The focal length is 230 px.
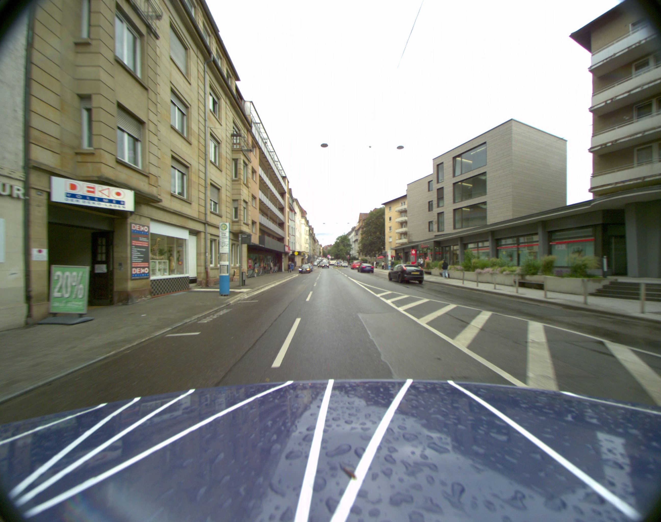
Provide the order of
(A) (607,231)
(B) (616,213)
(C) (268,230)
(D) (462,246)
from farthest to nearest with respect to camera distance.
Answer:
(C) (268,230), (D) (462,246), (A) (607,231), (B) (616,213)

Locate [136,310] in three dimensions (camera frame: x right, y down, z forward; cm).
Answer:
(-710, 169, 845)

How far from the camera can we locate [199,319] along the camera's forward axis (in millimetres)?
7354

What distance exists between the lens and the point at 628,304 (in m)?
8.89

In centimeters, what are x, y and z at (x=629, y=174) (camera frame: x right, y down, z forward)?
(1813, -542, 1413)

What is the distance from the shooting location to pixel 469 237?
1010 inches

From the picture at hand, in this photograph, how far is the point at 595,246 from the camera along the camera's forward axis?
45.4ft

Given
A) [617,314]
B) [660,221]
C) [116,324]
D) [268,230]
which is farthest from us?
[268,230]

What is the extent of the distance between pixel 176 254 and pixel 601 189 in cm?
2643

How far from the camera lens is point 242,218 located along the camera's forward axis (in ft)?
60.8

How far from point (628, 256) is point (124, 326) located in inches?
864

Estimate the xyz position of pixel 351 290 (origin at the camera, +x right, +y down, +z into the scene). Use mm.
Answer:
(1113, 1587, 13429)

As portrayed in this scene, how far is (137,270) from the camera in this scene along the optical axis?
9.01m

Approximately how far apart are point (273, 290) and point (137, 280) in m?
7.21

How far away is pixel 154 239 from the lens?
40.8 ft

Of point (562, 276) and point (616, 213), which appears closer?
point (562, 276)

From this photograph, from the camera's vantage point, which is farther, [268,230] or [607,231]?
[268,230]

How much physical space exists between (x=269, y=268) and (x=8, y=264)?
28.2 meters

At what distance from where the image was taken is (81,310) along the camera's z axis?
20.2 feet

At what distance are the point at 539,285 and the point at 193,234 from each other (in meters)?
20.1

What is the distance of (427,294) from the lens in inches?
468

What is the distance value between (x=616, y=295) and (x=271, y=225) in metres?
29.9

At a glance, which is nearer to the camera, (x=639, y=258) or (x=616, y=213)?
(x=639, y=258)
